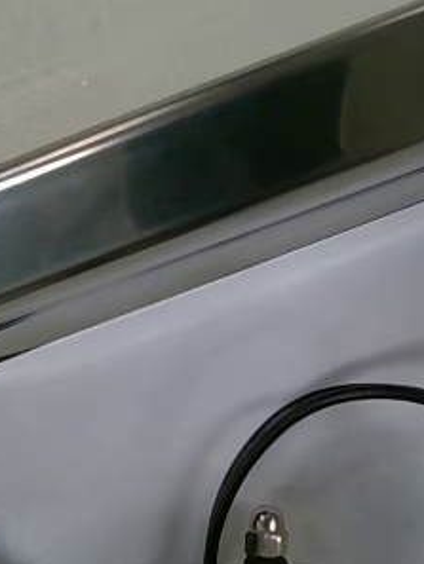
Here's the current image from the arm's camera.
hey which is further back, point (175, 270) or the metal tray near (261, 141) point (175, 270)
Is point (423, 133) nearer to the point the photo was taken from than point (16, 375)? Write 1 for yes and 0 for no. 1
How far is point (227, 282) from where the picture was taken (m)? about 0.103 m
